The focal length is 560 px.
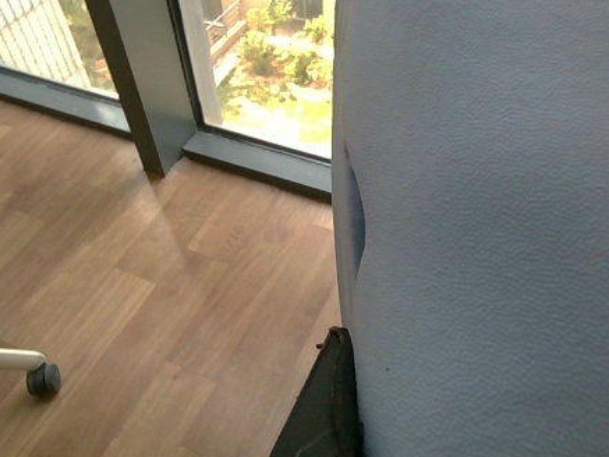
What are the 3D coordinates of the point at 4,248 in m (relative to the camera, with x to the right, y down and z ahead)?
(-0.596, 0.040, 1.104)

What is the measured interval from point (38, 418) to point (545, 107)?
0.975 metres

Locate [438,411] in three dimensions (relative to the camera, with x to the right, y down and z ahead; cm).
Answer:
(1.6, 2.1, 6.4)

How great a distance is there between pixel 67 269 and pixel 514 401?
1105 mm

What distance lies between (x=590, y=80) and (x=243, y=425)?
84.3cm

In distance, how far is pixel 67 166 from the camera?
4.117 ft

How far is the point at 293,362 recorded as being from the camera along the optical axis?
2.961ft

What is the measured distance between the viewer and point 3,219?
3.794ft

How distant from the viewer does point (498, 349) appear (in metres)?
0.064

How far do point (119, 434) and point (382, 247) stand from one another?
0.885 metres

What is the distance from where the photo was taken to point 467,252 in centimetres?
6.8

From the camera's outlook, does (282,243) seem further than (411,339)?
Yes

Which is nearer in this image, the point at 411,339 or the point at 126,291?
the point at 411,339

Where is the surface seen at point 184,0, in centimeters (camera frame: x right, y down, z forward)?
(-21.8, -41.5, 100.9)

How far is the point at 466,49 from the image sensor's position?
7.6 cm

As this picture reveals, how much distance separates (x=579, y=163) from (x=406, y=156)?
0.070ft

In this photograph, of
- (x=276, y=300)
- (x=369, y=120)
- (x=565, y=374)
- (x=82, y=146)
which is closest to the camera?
(x=565, y=374)

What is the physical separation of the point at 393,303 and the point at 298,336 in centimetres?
87.7

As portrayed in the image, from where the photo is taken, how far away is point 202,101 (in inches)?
46.19

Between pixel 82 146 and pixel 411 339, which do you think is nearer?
pixel 411 339

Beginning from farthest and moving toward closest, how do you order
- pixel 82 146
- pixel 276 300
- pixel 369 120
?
pixel 82 146, pixel 276 300, pixel 369 120

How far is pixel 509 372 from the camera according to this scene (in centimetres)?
6.3

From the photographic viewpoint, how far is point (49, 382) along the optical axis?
2.889ft
